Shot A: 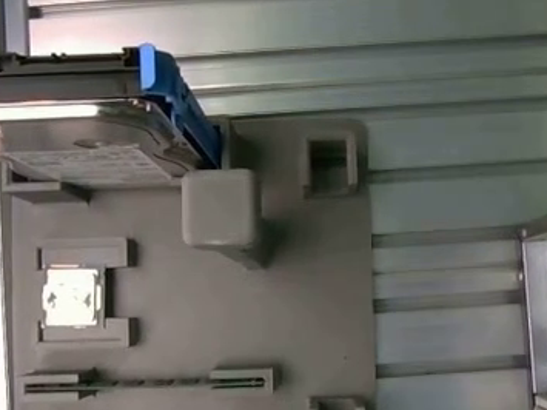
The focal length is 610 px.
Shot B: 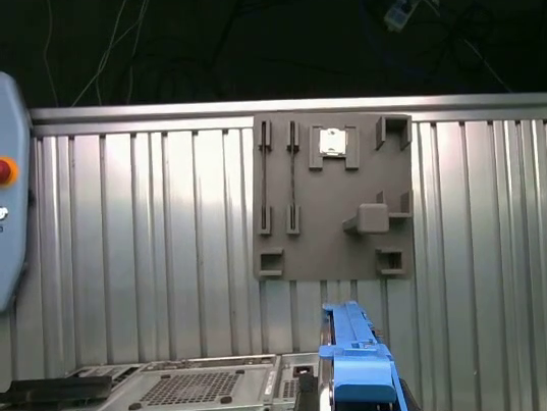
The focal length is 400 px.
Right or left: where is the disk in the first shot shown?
Left.
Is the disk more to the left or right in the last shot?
Right.
